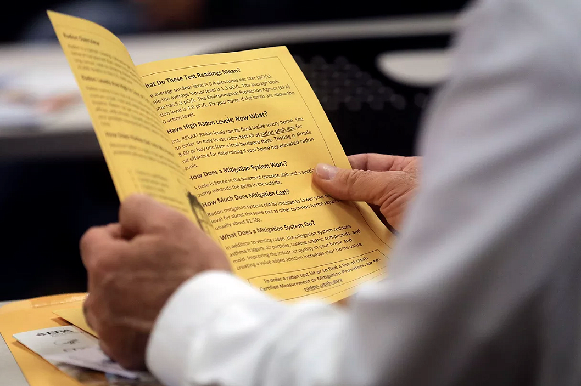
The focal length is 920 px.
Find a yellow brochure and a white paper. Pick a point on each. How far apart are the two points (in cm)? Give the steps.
Yellow brochure: at (230, 158), depth ≈ 74.2 cm
White paper: at (74, 350), depth ≈ 67.2 cm
Offset in the image plane ≈ 18.0 cm
Depth offset = 74.2 - 67.2 = 7.0 cm
Total distance = √(offset in the image plane² + depth offset²) = √(18.0² + 7.0²) = 19.3 cm
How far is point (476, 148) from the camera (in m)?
0.527
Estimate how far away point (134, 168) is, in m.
0.646
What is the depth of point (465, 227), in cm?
52.1
